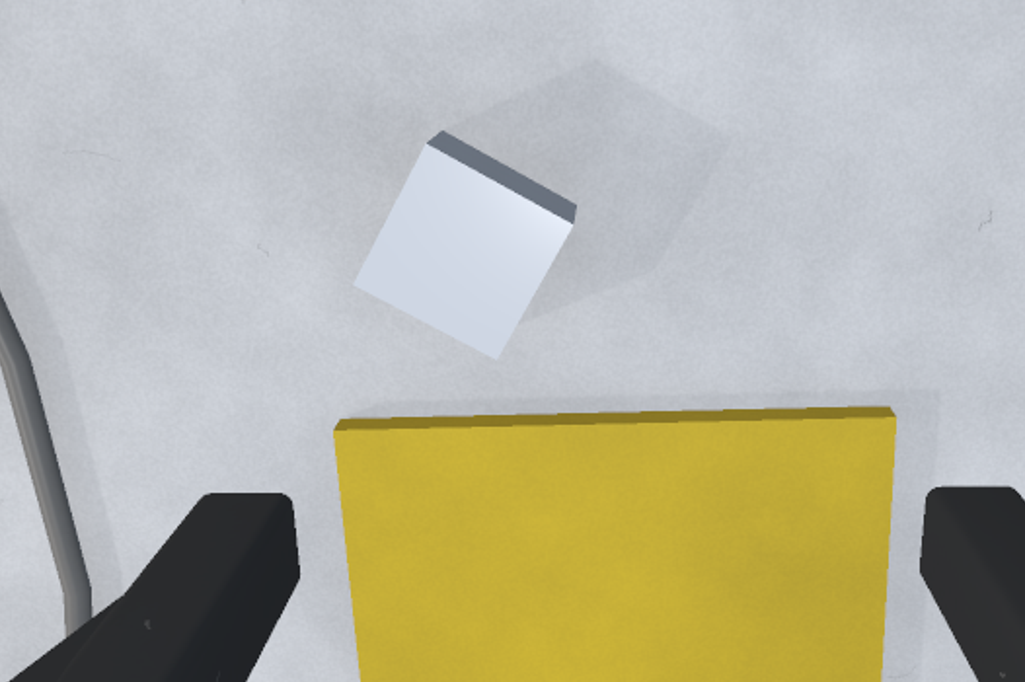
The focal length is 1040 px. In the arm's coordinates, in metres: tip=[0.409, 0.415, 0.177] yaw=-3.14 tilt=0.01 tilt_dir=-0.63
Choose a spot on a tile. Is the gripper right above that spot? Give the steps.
Tile: pixel (620, 587)
Going straight down, the gripper lands at: (611, 295)
Gap right in the picture ≈ 0.001 m
Gap up in the picture ≈ -0.061 m
Picture right, in the arm's axes = (cos(yaw), sin(yaw)) = (cos(-3.14), sin(-3.14)) = (-1.000, -0.002)
Picture up, in the arm's axes = (-sin(yaw), cos(yaw)) = (0.002, -1.000)
Move = gap right * picture right + gap up * picture up = 0.001 * (-1.000, -0.002) + (-0.061) * (0.002, -1.000) = (-0.001, 0.061) m
Goal = tip + move = (0.409, 0.415) + (-0.001, 0.061) = (0.408, 0.476) m
Distance to move = sqrt((-0.001)^2 + 0.061^2) = 0.061 m
Lined up (within 0.02 m)? 0.061 >= 0.02, so no
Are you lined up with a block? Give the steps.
Block: pixel (466, 244)
Going straight down, the gripper lands at: (611, 295)
Gap right in the picture ≈ -0.025 m
Gap up in the picture ≈ 0.014 m
Picture right, in the arm's axes = (cos(yaw), sin(yaw)) = (cos(-3.14), sin(-3.14)) = (-1.000, -0.002)
Picture up, in the arm's axes = (-sin(yaw), cos(yaw)) = (0.002, -1.000)
Move = gap right * picture right + gap up * picture up = -0.025 * (-1.000, -0.002) + 0.014 * (0.002, -1.000) = (0.025, -0.014) m
Goal = tip + move = (0.409, 0.415) + (0.025, -0.014) = (0.434, 0.401) m
Distance to move = sqrt(0.025^2 + (-0.014)^2) = 0.029 m
Lined up (within 0.02 m)? 0.029 >= 0.02, so no
